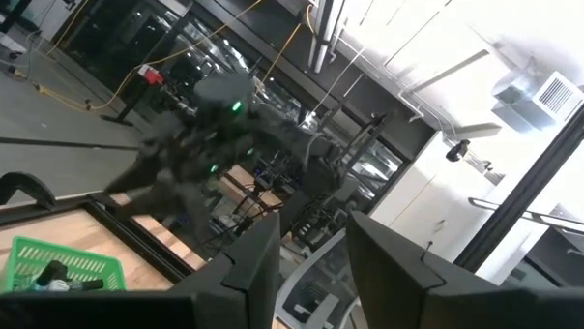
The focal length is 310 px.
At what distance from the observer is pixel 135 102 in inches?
183.97

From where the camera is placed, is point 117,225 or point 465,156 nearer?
point 117,225

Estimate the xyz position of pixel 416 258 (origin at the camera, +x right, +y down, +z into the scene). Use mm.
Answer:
(28, 21, 70)

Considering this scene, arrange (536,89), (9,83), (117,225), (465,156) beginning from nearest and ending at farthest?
(117,225)
(536,89)
(9,83)
(465,156)

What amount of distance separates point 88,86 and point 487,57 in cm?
527.4

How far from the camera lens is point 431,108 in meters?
4.689

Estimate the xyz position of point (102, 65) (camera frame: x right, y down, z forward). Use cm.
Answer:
(-287.0, -149.6, 464.6)

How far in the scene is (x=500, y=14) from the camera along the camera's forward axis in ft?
8.741

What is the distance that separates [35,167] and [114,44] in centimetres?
310.2

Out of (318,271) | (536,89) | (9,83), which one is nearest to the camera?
(318,271)

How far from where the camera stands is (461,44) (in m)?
3.225

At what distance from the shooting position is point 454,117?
15.111 ft

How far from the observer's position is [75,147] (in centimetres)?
300.0

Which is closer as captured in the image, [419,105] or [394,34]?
[394,34]

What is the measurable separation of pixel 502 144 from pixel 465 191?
893 millimetres

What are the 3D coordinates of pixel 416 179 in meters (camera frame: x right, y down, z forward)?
(1.908, 0.230, 4.824)

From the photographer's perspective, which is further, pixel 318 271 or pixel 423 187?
pixel 423 187

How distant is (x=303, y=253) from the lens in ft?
6.650

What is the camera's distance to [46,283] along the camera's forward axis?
0.416 m

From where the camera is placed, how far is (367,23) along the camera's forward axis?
12.921 ft

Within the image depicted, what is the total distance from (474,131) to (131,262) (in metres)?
4.812

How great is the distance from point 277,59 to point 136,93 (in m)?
2.198

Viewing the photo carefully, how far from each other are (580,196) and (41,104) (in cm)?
534.2
